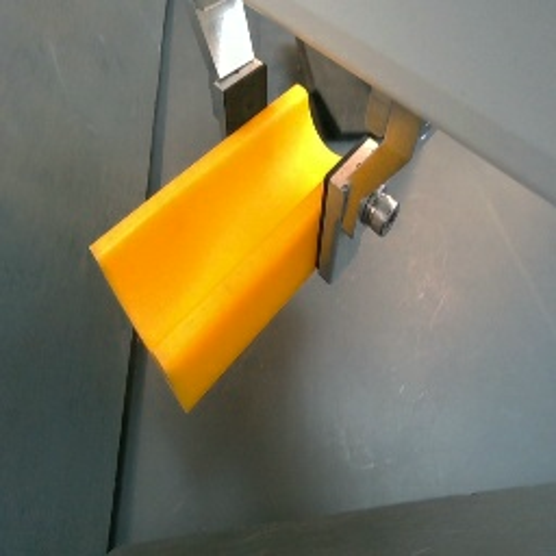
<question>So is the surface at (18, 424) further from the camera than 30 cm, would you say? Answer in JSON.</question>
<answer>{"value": false}</answer>
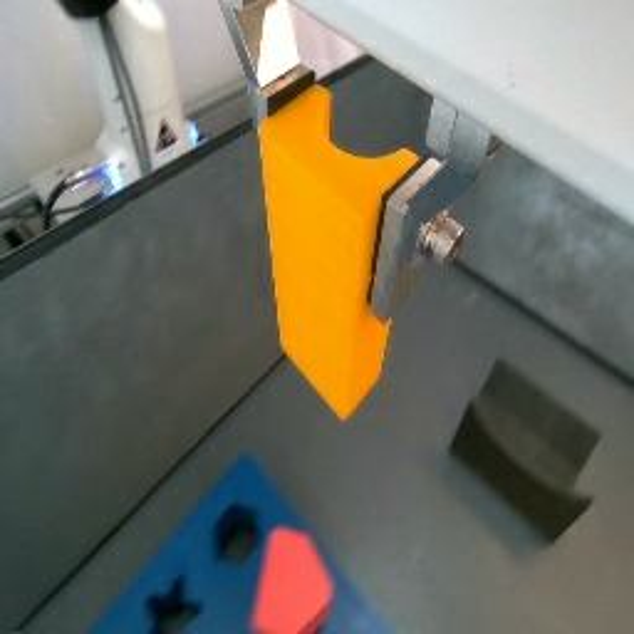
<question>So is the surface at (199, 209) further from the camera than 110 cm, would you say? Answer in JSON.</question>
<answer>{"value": false}</answer>
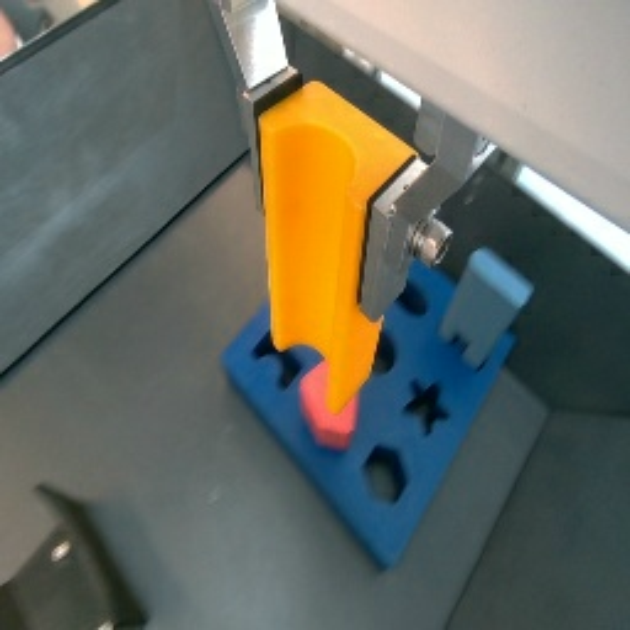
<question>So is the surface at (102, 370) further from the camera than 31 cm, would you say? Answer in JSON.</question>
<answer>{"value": true}</answer>
